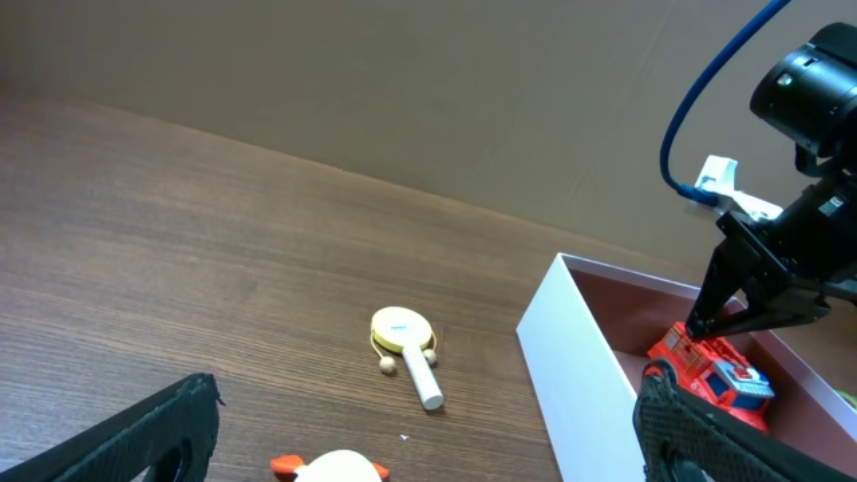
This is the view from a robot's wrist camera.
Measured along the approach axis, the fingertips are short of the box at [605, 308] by 25.6 cm.
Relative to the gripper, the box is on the right.
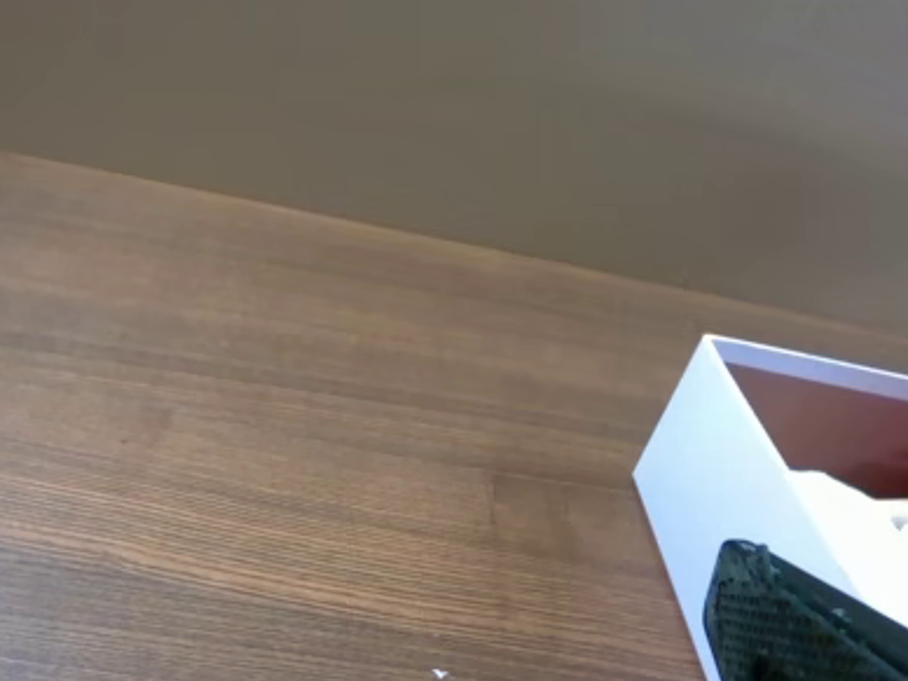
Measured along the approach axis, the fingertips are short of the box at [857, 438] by 24.1 cm.
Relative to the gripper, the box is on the right.
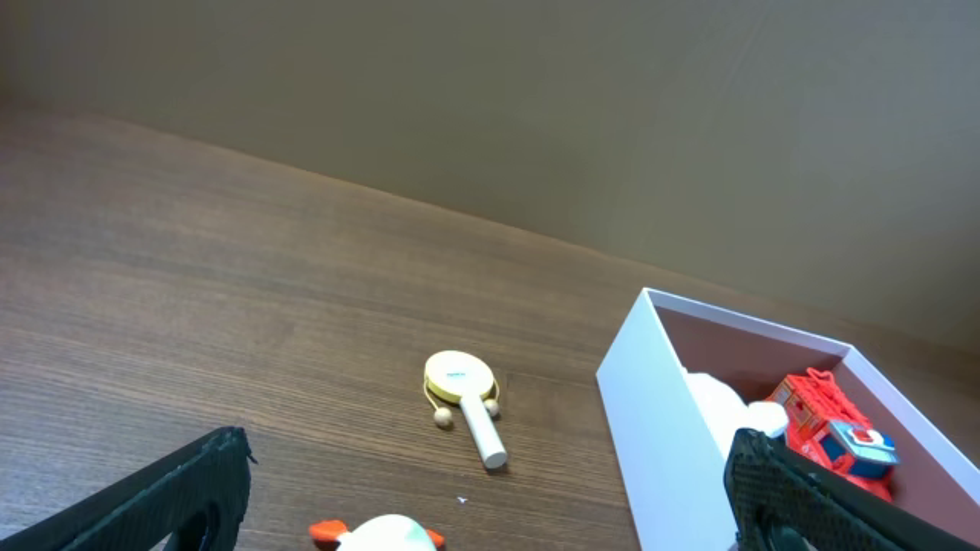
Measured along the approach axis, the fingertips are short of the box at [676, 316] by 25.4 cm.
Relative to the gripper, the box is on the right.
